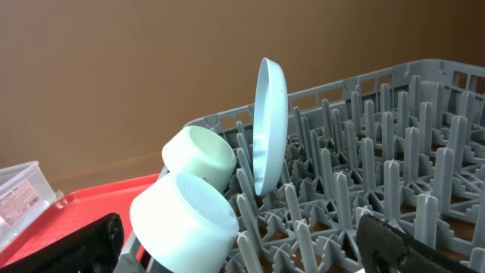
is the gripper right of the plate @ (x=268, y=125)
A. No
B. Yes
Answer: A. No
What distance along the pointing axis separates the jaws from the plate @ (x=268, y=125)?
A. 17 cm
B. 31 cm
C. 5 cm
D. 9 cm
Answer: A. 17 cm
